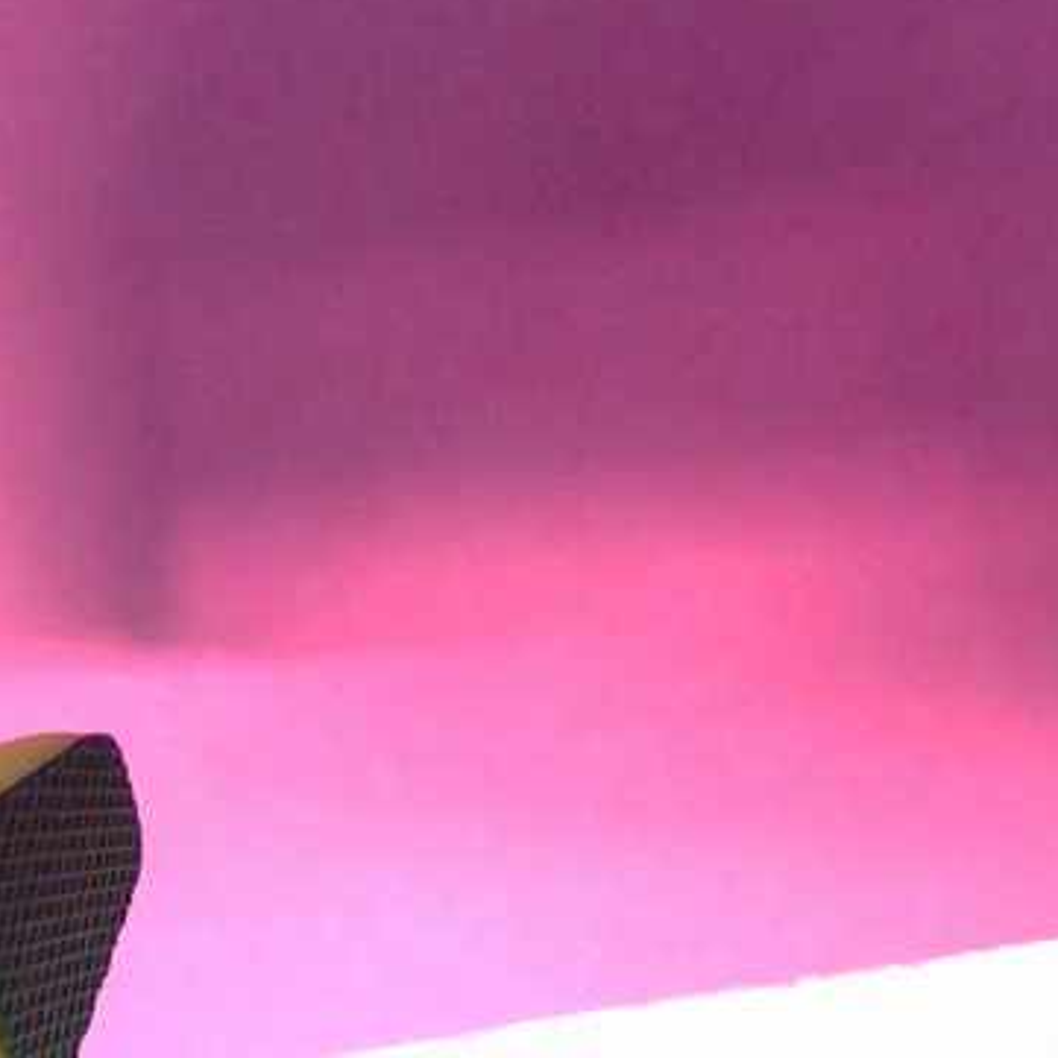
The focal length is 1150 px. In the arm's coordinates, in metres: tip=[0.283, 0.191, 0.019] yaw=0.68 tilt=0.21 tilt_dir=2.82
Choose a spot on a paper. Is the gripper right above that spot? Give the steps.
Paper: pixel (649, 238)
Going straight down, the gripper lands at: (682, 717)
Gap right in the picture ≈ -0.002 m
Gap up in the picture ≈ 0.044 m
Picture right, in the arm's axes = (cos(yaw), sin(yaw)) = (cos(0.68), sin(0.68)) = (0.778, 0.629)
Picture up, in the arm's axes = (-sin(yaw), cos(yaw)) = (-0.629, 0.778)
Move = gap right × picture right + gap up × picture up = -0.002 × (0.778, 0.629) + 0.044 × (-0.629, 0.778) = (-0.029, 0.033) m
New position = tip + move = (0.283, 0.191) + (-0.029, 0.033) = (0.254, 0.224) m
Distance to move = √((-0.029)² + 0.033²) = 0.044 m
Lined up (within 0.02 m)? 0.044 ≥ 0.02, so no
